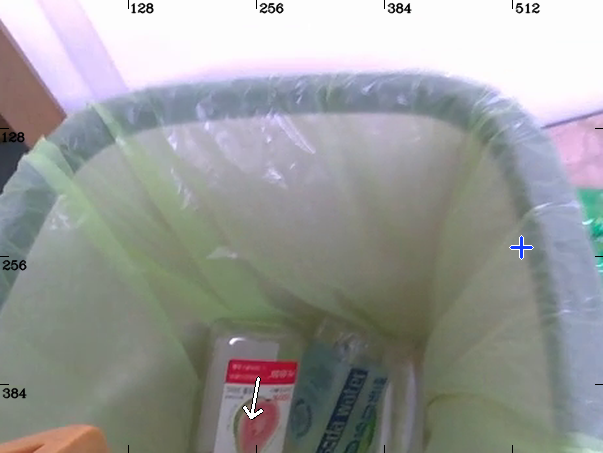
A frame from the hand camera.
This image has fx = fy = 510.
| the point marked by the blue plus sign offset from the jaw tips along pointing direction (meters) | 0.123 |
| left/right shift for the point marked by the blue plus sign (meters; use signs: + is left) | -0.069 |
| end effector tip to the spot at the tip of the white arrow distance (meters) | 0.291 |
